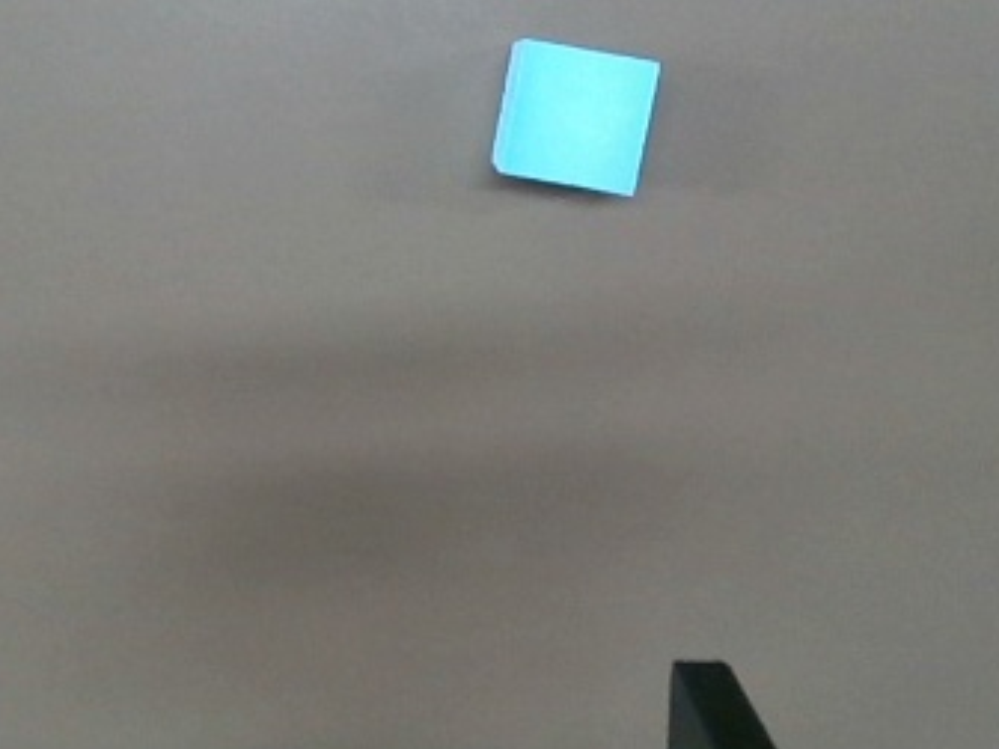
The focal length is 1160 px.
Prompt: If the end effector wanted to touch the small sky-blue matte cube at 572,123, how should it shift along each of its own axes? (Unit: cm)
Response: 8.6 cm right, 8.7 cm up and 37.9 cm forward.

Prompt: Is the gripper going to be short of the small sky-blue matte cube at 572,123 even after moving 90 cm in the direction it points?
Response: Nope.

